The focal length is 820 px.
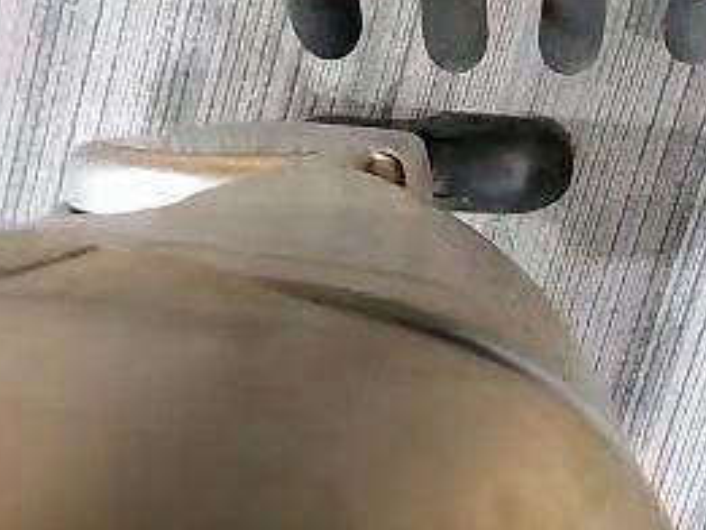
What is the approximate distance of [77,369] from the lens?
0.09m

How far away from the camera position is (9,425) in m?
0.08

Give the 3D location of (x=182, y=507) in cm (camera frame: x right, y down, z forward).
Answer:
(-1.4, 2.0, 7.5)

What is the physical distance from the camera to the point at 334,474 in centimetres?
8.1

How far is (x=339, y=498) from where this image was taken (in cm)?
7.8

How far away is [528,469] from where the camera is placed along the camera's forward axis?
0.09 metres

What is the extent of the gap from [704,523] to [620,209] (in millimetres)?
234

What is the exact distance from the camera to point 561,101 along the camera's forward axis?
52.5 centimetres

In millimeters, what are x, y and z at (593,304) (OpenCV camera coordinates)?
(164, 27, 546)

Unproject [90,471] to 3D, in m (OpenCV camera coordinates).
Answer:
(-0.021, 0.017, 0.076)

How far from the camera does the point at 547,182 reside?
532mm

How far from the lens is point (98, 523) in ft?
0.24

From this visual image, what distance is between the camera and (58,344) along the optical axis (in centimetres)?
8.8
